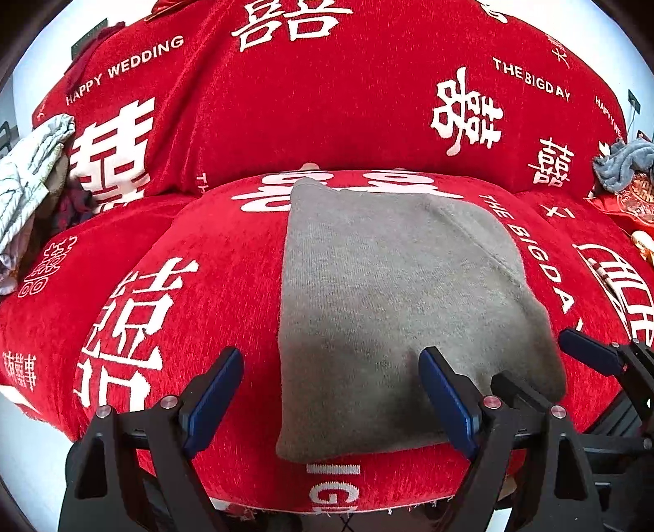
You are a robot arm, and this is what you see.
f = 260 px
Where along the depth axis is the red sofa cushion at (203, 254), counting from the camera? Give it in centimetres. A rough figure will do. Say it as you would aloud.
twenty-eight centimetres

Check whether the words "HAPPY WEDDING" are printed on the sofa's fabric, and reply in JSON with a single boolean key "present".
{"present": true}

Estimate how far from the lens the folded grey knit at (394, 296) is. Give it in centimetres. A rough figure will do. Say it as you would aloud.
fifteen centimetres

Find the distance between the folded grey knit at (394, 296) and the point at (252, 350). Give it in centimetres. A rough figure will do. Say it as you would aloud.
twelve centimetres

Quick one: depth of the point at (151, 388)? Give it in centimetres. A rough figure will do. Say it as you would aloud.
seventeen centimetres

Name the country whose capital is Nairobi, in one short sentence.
Nairobi is the capital of Kenya.

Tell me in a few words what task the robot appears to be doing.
Folding or handling cloth items

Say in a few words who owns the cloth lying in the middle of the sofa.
Can't tell from the photo

